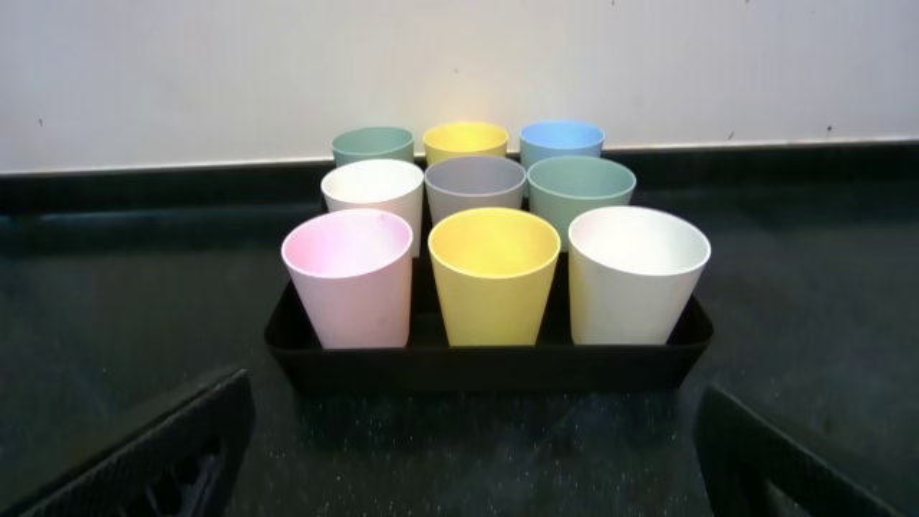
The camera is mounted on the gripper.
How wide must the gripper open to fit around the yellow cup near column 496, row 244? 6.4 centimeters
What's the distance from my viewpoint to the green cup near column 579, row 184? 40.5 centimeters
